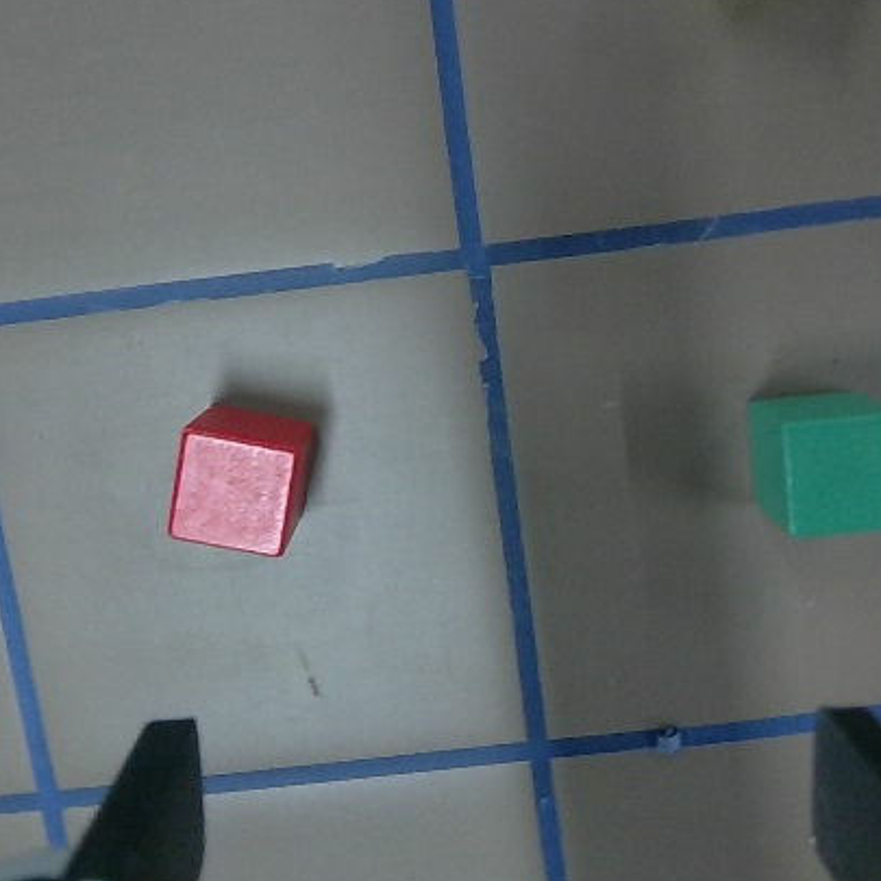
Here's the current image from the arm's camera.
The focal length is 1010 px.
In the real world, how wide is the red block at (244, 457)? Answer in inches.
About 2.0in
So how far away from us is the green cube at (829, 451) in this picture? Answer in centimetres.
About 39.8cm
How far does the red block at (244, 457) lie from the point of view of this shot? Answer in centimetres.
About 40.2cm
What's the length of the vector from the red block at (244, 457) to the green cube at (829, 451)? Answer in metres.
About 0.231m
